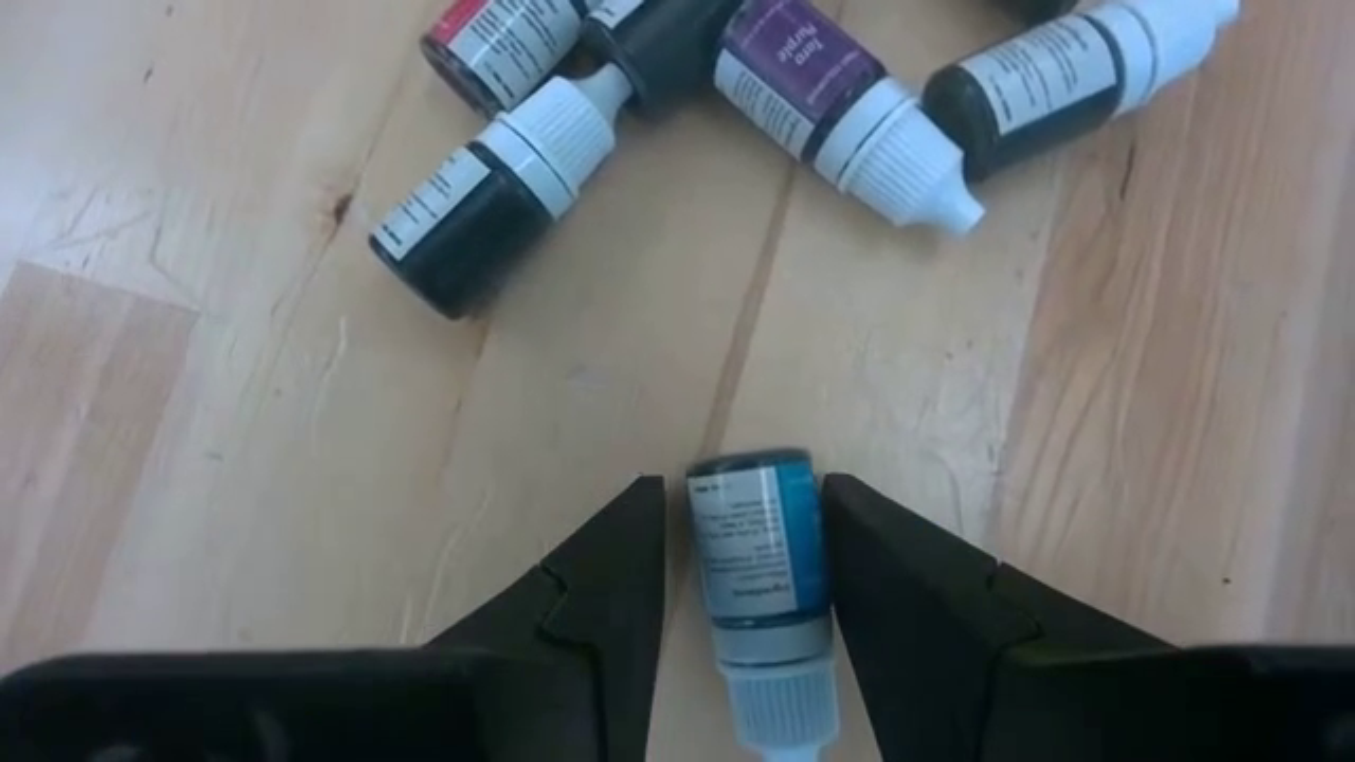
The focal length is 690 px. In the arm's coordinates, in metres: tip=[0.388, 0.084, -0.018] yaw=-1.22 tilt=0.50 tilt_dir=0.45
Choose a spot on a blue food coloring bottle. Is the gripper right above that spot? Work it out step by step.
Blue food coloring bottle: pixel (754, 555)
Spot straight below the gripper: (745, 501)
Gap right in the picture: about 0.001 m
Gap up in the picture: about -0.007 m
Picture right, in the arm's axes = (cos(yaw), sin(yaw)) = (cos(-1.22), sin(-1.22)) = (0.344, -0.939)
Picture up, in the arm's axes = (-sin(yaw), cos(yaw)) = (0.939, 0.344)
Move = gap right * picture right + gap up * picture up = 0.001 * (0.344, -0.939) + (-0.007) * (0.939, 0.344) = (-0.006, -0.003) m
New position = tip + move = (0.388, 0.084) + (-0.006, -0.003) = (0.382, 0.081) m
Length of the move = sqrt((-0.006)^2 + (-0.003)^2) = 0.007 m
Lined up (within 0.02 m)? 0.007 < 0.02, so yes
